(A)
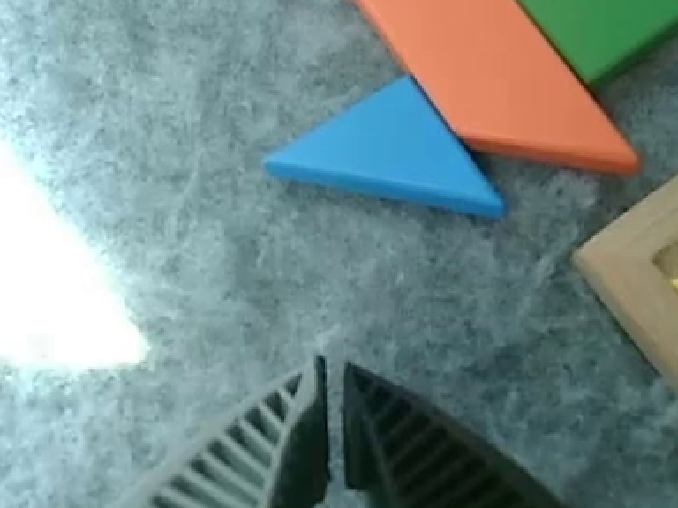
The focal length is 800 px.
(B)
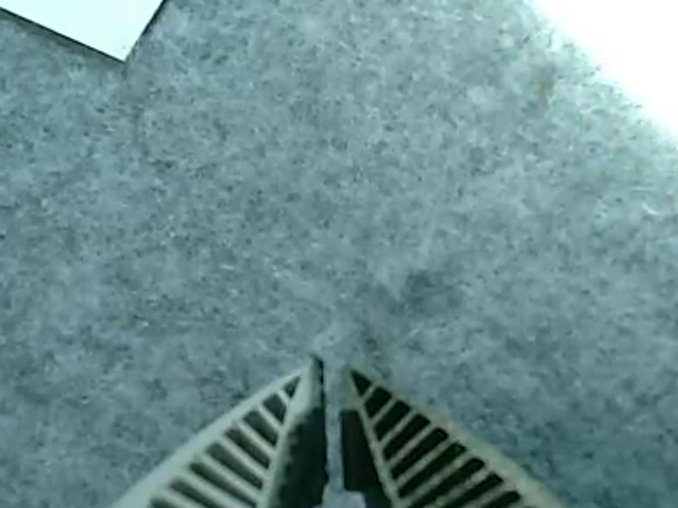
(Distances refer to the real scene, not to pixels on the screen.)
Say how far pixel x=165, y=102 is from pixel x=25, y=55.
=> Pixel x=25, y=55 lies at a distance from pixel x=165, y=102 of about 1.3 inches.
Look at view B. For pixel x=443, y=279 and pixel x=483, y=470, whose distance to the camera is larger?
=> Of pixel x=443, y=279 and pixel x=483, y=470, the one sitting further away is pixel x=443, y=279.
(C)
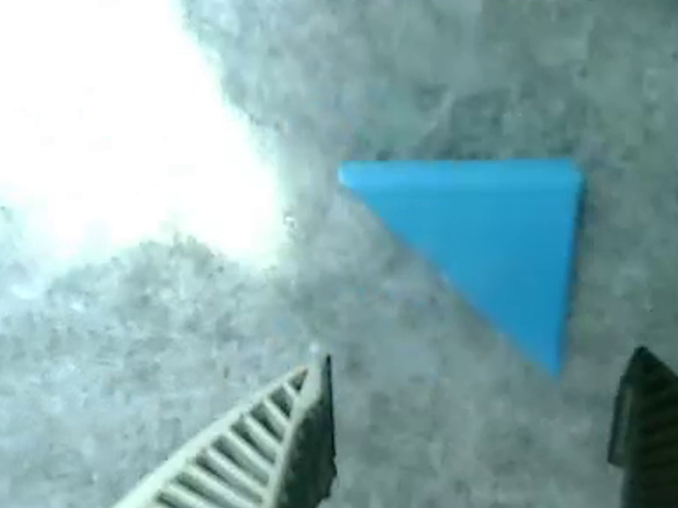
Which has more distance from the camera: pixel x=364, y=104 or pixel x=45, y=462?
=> Seen from the camera, of pixel x=45, y=462 and pixel x=364, y=104 the further one is pixel x=45, y=462.
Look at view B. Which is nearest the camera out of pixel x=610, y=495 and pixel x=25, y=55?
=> Looking at pixel x=610, y=495 and pixel x=25, y=55, what sits nearer the lens is pixel x=610, y=495.
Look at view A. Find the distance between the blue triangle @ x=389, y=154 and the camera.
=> The distance between the camera and the blue triangle @ x=389, y=154 comes out to 5.5 inches.
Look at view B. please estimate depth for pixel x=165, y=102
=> Measured from the camera, pixel x=165, y=102 is 6.7 inches away.
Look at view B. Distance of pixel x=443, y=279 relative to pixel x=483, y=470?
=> Measured in 3D, the distance from pixel x=483, y=470 to pixel x=443, y=279 is 2.2 inches.
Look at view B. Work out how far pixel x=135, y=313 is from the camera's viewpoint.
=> Seen from the camera, pixel x=135, y=313 lies at a depth of 6.1 inches.
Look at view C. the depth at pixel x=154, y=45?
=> The camera sees pixel x=154, y=45 at a depth of 4.8 inches.
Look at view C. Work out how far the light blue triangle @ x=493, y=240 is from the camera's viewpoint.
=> The image puts the light blue triangle @ x=493, y=240 at a depth of 4.8 inches.
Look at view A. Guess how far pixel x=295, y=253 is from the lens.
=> Measured from the camera, pixel x=295, y=253 is 5.7 inches away.
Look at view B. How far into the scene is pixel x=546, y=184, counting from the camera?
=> Relative to the camera, pixel x=546, y=184 sits at a depth of 5.8 inches.
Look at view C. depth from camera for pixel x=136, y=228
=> Pixel x=136, y=228 sits 5.2 inches from the camera.
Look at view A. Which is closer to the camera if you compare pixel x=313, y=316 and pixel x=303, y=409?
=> Comparing pixel x=313, y=316 and pixel x=303, y=409, the smaller distance from the camera belongs to pixel x=303, y=409.
